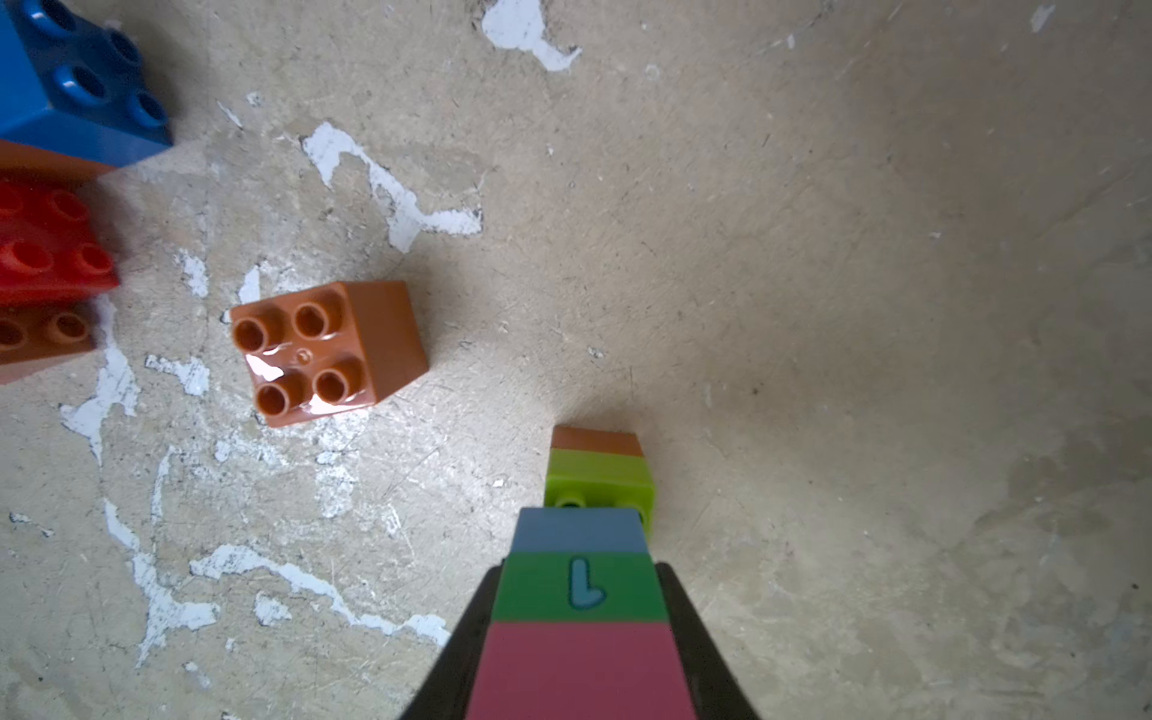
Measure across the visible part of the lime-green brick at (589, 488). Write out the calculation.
True span ≈ 3.1 cm
Edge pixels: (546, 483), (654, 497)
Apparent span = √((654 − 546)² + (497 − 483)²) = 109 px
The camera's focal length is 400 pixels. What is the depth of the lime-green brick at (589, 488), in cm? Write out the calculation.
Depth = focal length × true span / apparent span = 400 × 3.1 / 109 = 11.4 cm
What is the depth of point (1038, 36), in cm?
12.8
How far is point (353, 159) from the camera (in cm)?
13.4
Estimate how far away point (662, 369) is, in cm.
14.7
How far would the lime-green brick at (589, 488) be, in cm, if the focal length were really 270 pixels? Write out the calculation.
Depth = focal length × true span / apparent span = 270 × 3.1 / 109 = 7.7 cm
